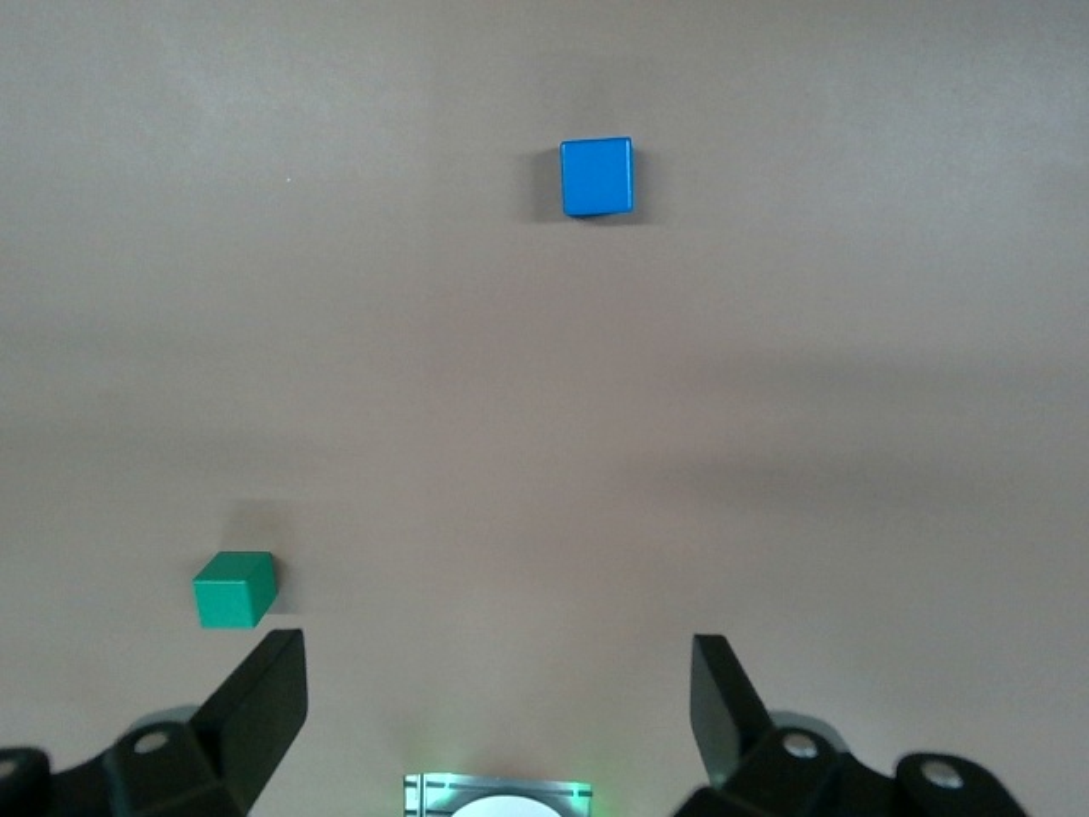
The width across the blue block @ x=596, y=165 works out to 5.0 centimeters.
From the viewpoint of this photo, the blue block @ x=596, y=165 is 45.5 centimeters away.
